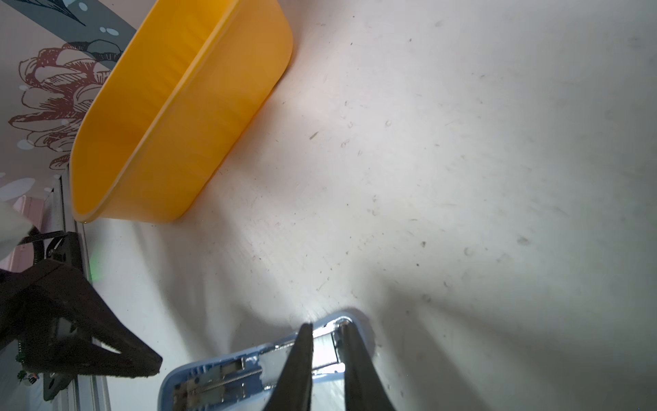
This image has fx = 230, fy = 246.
(1) How far must the end effector move forward until its tips are level with the yellow tray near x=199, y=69 (millimeters)? A rough figure will do. Tell me briefly.
Solution: The yellow tray: 115 mm.
(2) In the left-right direction, how far is the yellow tray from the fingers (millimeters)? A rough figure will do. Tell me briefly.
Solution: Roughly 84 mm left for the yellow tray.
(3) Up or down, going by the wrist camera, to point the end effector at the yellow tray? Tell me briefly.
Solution: Move up in the image.
